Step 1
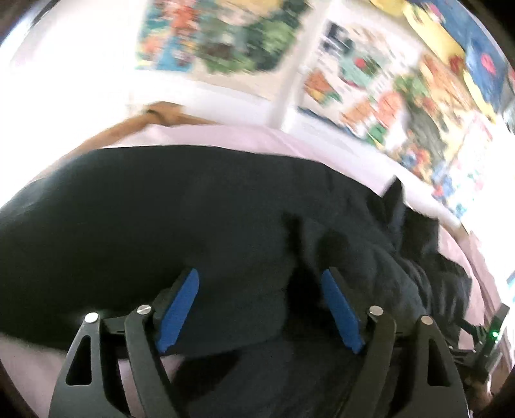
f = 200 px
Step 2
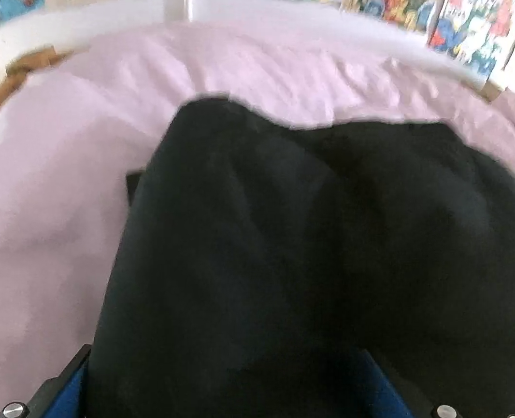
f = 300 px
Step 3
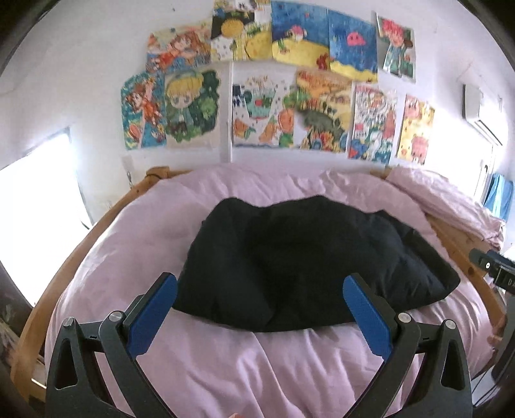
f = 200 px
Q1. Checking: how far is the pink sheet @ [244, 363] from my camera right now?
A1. 7.4 inches.

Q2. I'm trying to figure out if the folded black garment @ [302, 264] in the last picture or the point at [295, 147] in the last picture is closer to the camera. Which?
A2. The folded black garment @ [302, 264] in the last picture.

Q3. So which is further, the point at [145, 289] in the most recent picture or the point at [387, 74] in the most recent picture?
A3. The point at [387, 74] in the most recent picture.

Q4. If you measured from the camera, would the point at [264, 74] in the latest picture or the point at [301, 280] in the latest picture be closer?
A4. The point at [301, 280] in the latest picture.

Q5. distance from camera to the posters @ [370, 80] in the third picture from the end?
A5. 13.2 inches.

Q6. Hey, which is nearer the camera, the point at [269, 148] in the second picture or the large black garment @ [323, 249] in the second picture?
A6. The large black garment @ [323, 249] in the second picture.

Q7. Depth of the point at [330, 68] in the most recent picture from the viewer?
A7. 24.1 inches.

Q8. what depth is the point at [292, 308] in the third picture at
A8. 9.1 inches.

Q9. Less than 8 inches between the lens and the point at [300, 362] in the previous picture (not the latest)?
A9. Yes.

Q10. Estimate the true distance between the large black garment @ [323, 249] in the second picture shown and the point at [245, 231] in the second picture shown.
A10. 1.4 inches.

